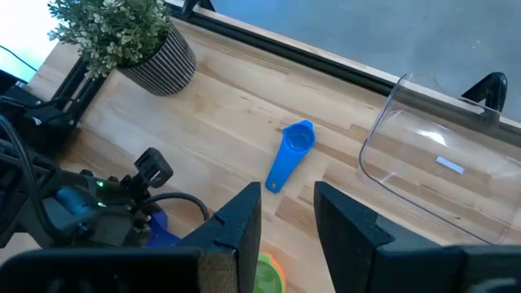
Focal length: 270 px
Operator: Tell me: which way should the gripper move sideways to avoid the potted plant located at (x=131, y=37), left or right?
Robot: right
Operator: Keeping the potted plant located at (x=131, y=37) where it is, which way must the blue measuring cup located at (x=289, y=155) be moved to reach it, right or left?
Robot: left
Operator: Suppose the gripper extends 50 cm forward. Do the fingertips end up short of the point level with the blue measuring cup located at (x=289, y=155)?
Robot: no
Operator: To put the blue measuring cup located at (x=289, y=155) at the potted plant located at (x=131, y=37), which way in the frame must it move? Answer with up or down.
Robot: up
